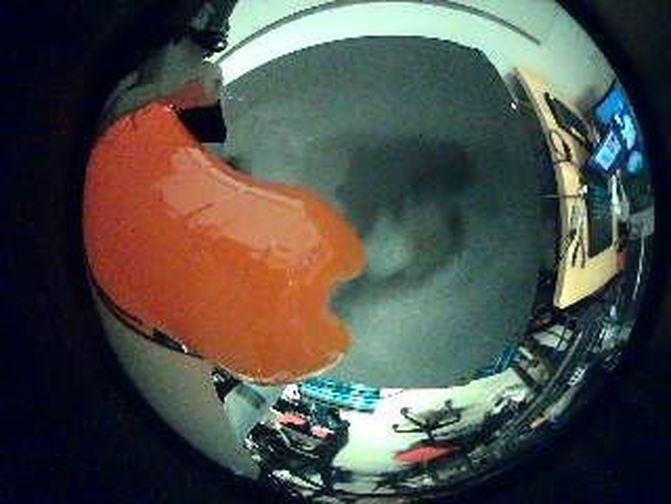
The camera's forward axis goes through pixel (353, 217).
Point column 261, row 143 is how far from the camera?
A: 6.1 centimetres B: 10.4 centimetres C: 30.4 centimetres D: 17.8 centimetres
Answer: C: 30.4 centimetres
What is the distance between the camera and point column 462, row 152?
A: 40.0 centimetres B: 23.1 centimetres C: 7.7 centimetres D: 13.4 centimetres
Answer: B: 23.1 centimetres
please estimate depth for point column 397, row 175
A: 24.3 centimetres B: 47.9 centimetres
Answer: A: 24.3 centimetres
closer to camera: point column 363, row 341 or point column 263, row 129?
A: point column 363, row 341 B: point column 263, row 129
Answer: A: point column 363, row 341
